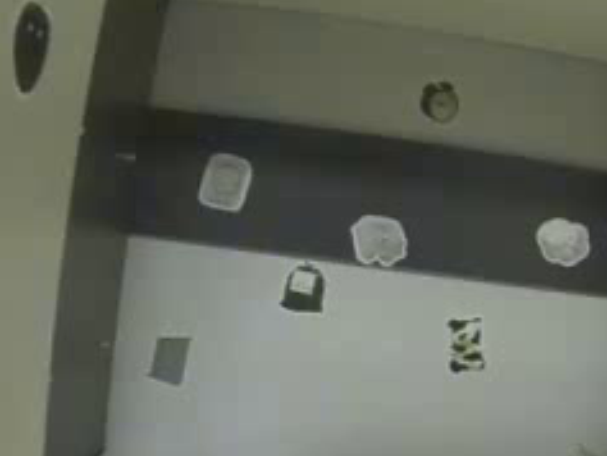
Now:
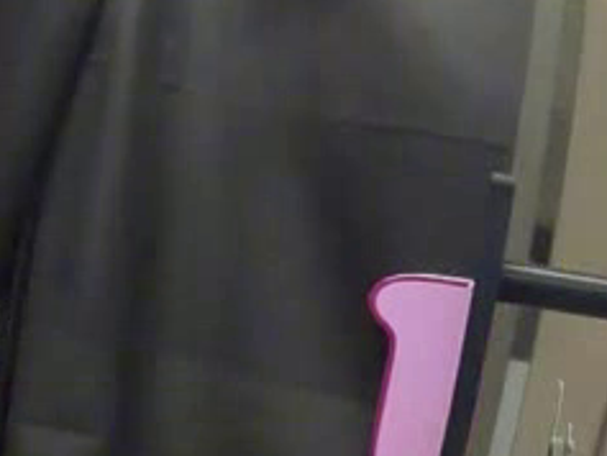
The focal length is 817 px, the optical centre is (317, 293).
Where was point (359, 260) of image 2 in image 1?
hidden
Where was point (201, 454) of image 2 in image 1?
out of view
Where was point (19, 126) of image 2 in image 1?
out of view
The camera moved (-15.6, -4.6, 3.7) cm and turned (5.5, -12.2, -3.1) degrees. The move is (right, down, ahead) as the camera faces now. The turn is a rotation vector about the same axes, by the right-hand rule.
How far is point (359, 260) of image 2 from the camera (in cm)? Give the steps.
In image 1: hidden, so can't triangulate
Depth by eye ≈ 74.7 cm
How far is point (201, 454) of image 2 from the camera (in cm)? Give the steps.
In image 1: out of view, so can't triangulate
Depth by eye ≈ 76.3 cm
